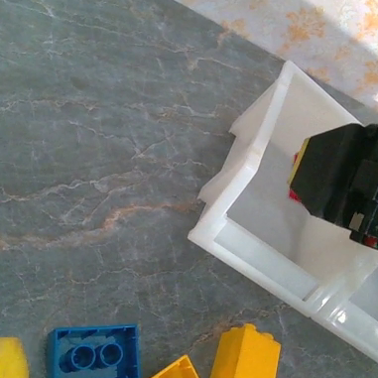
For the fingers to line up with the tray near (x=254, y=260), the hand should shift 0.029 metres to the right.
Counting only the direction the gripper points, the tray near (x=254, y=260) is ahead of the jaw tips by 0.174 metres.
